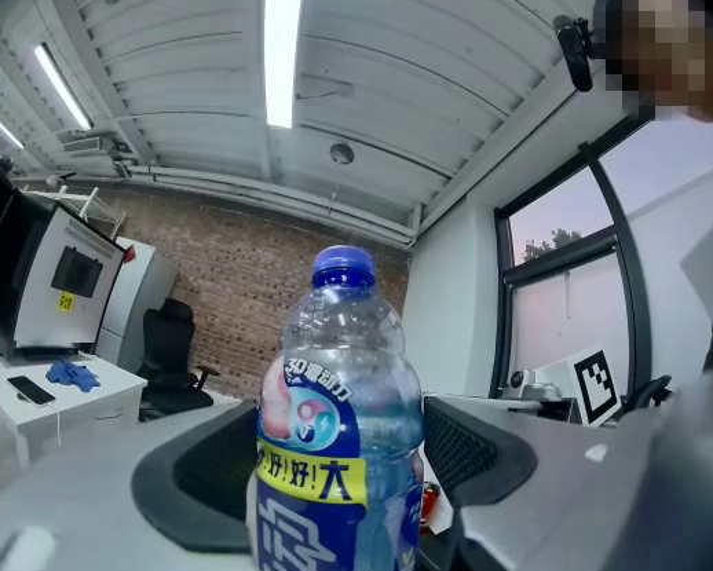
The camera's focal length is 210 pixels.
> dist the spot at (x=507, y=168) to the spot at (x=438, y=237)?
1. 1.6 feet
2. 3.2 feet
2. 3.2 feet
> Checking: how far is the spot at (x=368, y=142) from my camera right now?
1. 2.8 feet
2. 5.7 feet
2. 5.7 feet
> Tell me how much more distant the spot at (x=498, y=213) is than the spot at (x=482, y=139).
1. 1.2 feet
2. 0.8 feet
3. 1.8 feet
4. 0.6 feet
2. 0.8 feet
> Looking at this photo, what's the depth of the spot at (x=147, y=295)?
1. 6.5 feet
2. 4.6 feet
2. 4.6 feet
> need distance the spot at (x=482, y=139) to the spot at (x=293, y=201)
1. 6.3 feet
2. 13.0 feet
1. 6.3 feet
> Is the spot at (x=507, y=168) nearer than 3 feet to the camera or not?
1. Yes
2. No
2. No
> How far into the scene is the spot at (x=438, y=237), counting from the camera?
1. 20.0 feet
2. 7.2 feet
3. 12.0 feet
4. 4.3 feet
2. 7.2 feet
